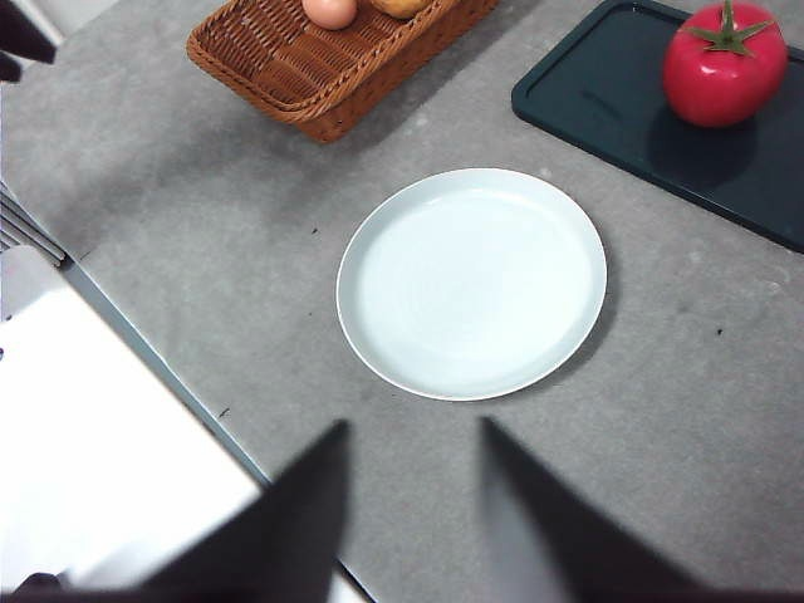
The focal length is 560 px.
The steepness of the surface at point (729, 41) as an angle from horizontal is 12°.
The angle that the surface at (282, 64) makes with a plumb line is 89°.
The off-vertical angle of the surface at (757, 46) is 63°.
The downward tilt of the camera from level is 58°.
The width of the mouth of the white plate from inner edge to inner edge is 17.4 centimeters.
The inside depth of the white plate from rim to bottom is 1.2 centimeters.
